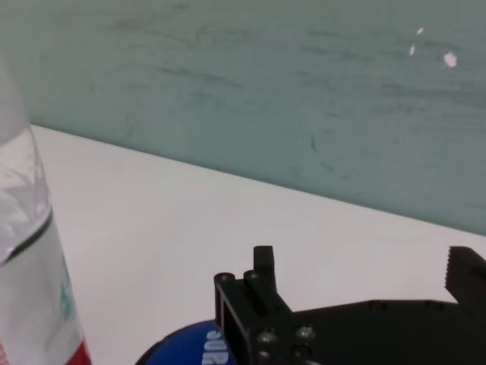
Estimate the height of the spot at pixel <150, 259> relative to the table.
It's 0 millimeters up.
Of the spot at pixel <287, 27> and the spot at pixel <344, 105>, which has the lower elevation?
The spot at pixel <344, 105> is lower.
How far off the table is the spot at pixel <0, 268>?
Its height is 128 millimeters.
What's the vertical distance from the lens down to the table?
It's 182 millimeters up.
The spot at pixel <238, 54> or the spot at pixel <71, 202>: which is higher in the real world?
The spot at pixel <238, 54> is higher.
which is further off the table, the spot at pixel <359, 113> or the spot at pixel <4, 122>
It's the spot at pixel <4, 122>.
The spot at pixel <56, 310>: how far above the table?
Its height is 107 millimeters.
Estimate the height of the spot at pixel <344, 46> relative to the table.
It's 129 millimeters up.
